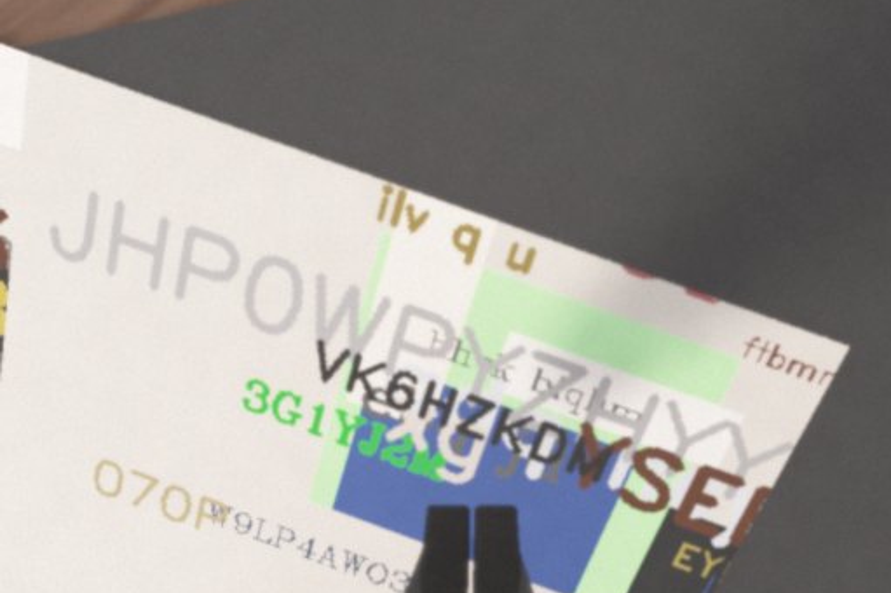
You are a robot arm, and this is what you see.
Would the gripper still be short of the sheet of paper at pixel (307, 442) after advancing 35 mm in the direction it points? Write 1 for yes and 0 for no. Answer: 0
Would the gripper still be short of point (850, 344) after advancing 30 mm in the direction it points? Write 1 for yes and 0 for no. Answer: 0
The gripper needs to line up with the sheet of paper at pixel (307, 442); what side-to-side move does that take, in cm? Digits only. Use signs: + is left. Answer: 3.0
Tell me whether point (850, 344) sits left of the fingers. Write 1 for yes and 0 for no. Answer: 0
